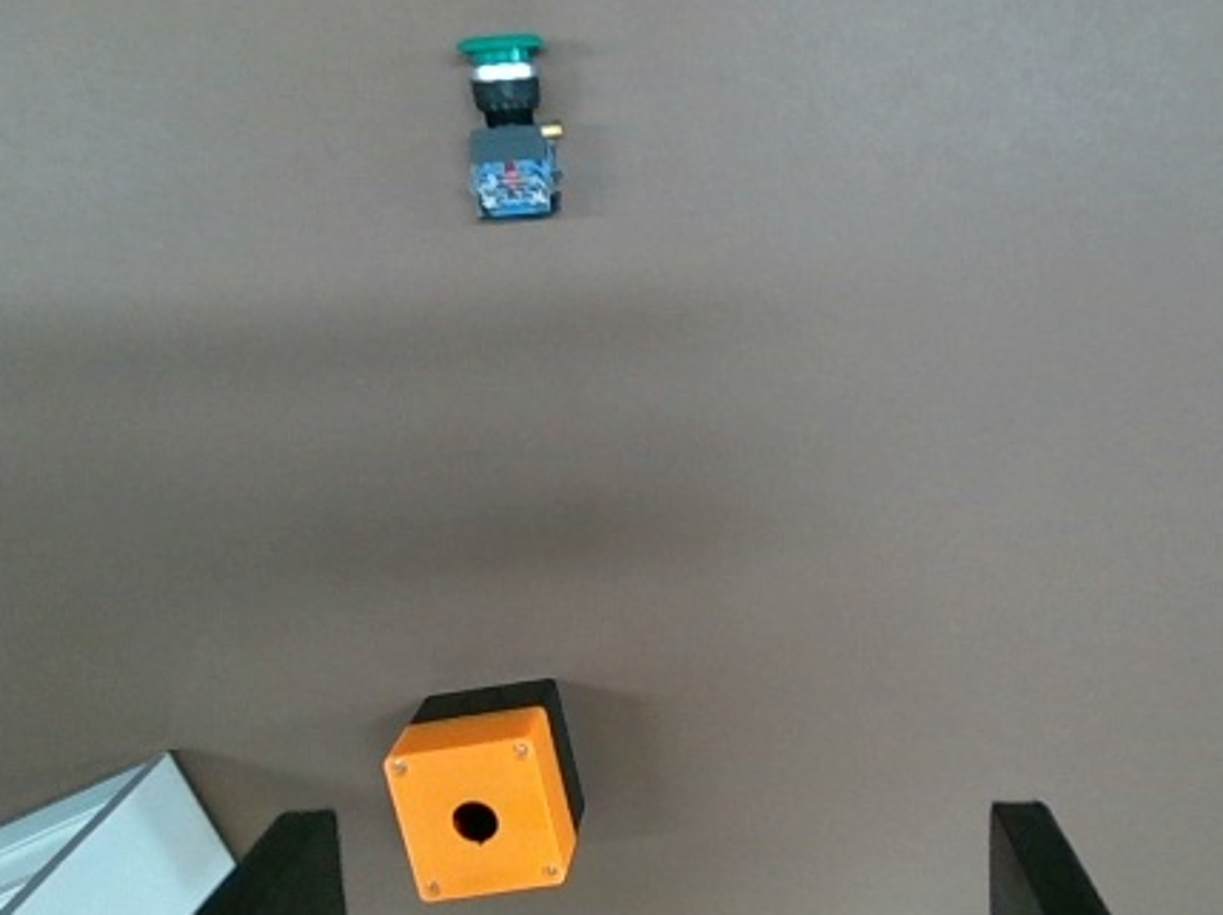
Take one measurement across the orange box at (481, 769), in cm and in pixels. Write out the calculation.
Physical span ≈ 9.8 cm
Opposite edges: (468, 690), (501, 890)
Span in the image = √((501 - 468)² + (890 - 690)²) = 203 px
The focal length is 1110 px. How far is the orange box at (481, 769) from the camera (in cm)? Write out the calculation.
Depth = focal length · physical span / span in the image = 1110 · 9.8 / 203 = 53.6 cm
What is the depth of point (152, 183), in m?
0.518
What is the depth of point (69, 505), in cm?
55.6
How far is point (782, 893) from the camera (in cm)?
59.8
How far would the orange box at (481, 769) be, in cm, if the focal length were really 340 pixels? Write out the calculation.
Depth = focal length · physical span / span in the image = 340 · 9.8 / 203 = 16.4 cm
